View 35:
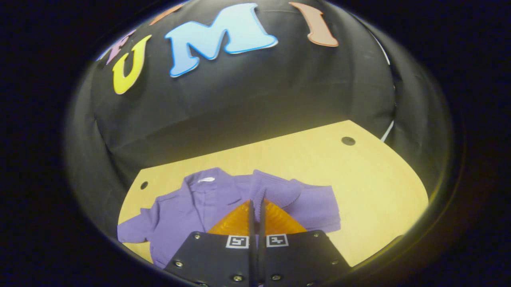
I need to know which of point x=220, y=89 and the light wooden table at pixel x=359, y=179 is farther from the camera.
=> Point x=220, y=89.
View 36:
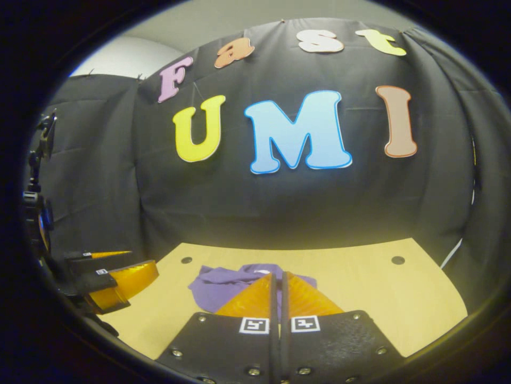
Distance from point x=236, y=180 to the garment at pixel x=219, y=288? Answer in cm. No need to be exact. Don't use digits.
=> Forty-five centimetres.
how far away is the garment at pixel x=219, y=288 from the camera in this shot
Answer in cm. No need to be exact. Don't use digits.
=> Forty-seven centimetres.
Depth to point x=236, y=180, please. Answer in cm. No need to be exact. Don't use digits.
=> Sixty-five centimetres.
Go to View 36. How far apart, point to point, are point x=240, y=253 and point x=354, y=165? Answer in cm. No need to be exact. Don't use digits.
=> Fifty-nine centimetres.
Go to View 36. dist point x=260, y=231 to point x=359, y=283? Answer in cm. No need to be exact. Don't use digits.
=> Forty-three centimetres.
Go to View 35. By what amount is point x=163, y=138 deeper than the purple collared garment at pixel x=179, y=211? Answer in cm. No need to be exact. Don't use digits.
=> Seventeen centimetres.
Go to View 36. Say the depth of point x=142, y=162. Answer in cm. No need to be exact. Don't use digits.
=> Eighty-one centimetres.
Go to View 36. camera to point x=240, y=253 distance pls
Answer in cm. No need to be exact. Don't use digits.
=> Sixty-eight centimetres.
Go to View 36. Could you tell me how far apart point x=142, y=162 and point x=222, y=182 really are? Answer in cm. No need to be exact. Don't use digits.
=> Fifty-five centimetres.
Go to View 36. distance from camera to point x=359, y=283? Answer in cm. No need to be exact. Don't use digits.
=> Thirty-seven centimetres.
